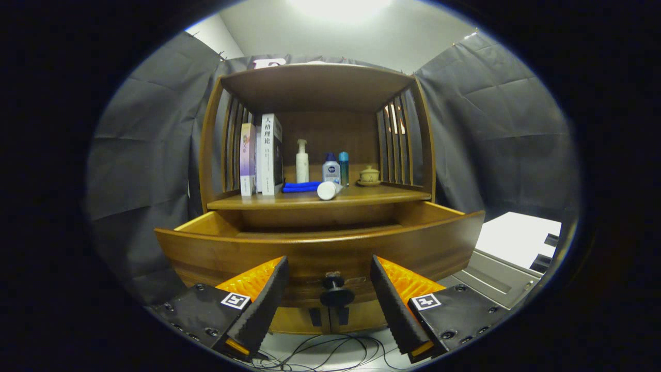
Compare the point at [217, 203] with the point at [392, 309]: which one is closer to the camera? Reply in plain English. Weighing the point at [217, 203] against the point at [392, 309] for camera distance, the nearer is the point at [392, 309].
Between the point at [309, 266] and the point at [370, 175], which is further from where the shot was taken? Reply in plain English. For the point at [370, 175] versus the point at [309, 266], the deeper object is the point at [370, 175].
distance from the point at [242, 278] to the point at [370, 175]? Reply in plain English. The point at [370, 175] lies at a distance from the point at [242, 278] of about 54.8 cm.
How far off is the point at [426, 160] from whoever took this picture? Reply in plain English. The point at [426, 160] appears at a camera distance of 37.7 cm.
How far is the point at [242, 278] from where the picture was taken? Reply in plain English. The range from the camera to the point at [242, 278] is 9.6 cm.
For this image, determine the depth of the point at [282, 148]. Reply in plain English. The point at [282, 148] is at a depth of 63.9 cm.
How distant is the point at [217, 203] from the point at [282, 148]? Reply in plain English. Between the point at [282, 148] and the point at [217, 203], the distance is 40.2 cm.
